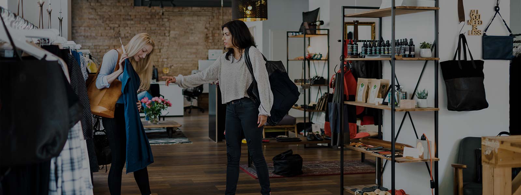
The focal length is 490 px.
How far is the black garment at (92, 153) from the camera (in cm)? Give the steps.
Edge pixels: (90, 138), (95, 172)
Real size ≈ 21.4 cm
Size in pixels = √((95 - 90)² + (172 - 138)²) = 34 px
Depth = focal length × real size / size in pixels = 490 × 21.4 / 34 = 308.4 cm
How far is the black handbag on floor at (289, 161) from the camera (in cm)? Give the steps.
Edge pixels: (272, 163), (302, 163)
Real size ≈ 32.0 cm
Size in pixels = 302 - 272 = 30 px
Depth = focal length × real size / size in pixels = 490 × 32.0 / 30 = 522.7 cm
